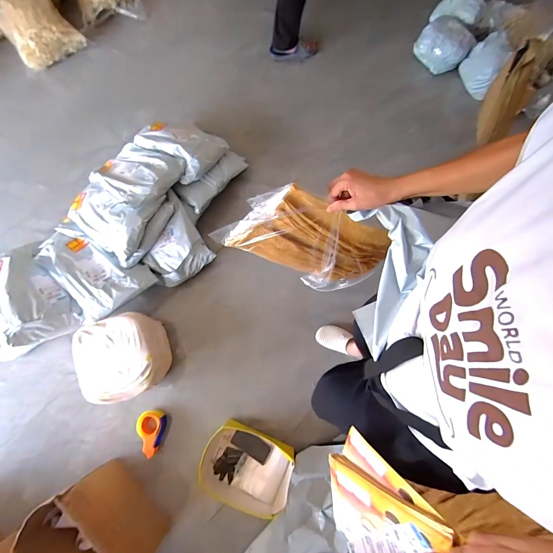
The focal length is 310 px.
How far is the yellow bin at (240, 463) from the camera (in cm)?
118.6
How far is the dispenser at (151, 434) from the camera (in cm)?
120.9
